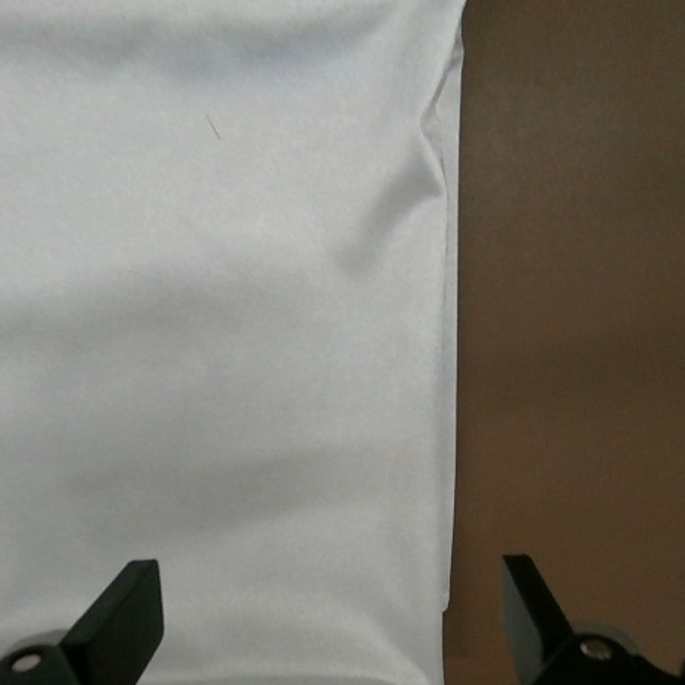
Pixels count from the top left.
<question>Give the up/down error between the gripper's forward axis and the white satin cloth located at (x=174, y=222), measured in the wrist camera view. Use centimeters.</question>
<answer>up: 10.8 centimetres</answer>
<question>Along the gripper's pointing direction, would the white satin cloth located at (x=174, y=222) lie beyond a 6 centimetres advance?</question>
<answer>yes</answer>
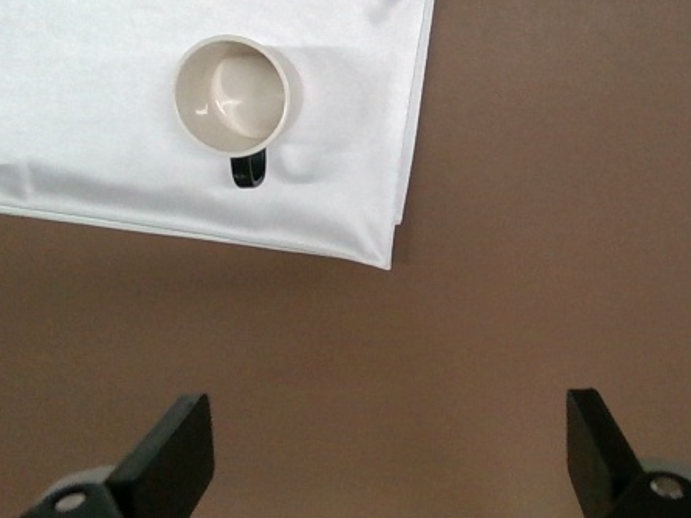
<question>Give the up/down error between the gripper's forward axis and the cup located at (x=231, y=85), measured in the wrist camera view. Use centimeters.</question>
<answer>up: 10.1 centimetres</answer>
<question>Along the gripper's pointing direction, would the cup located at (x=231, y=85) lie beyond a 67 centimetres advance?</question>
<answer>no</answer>
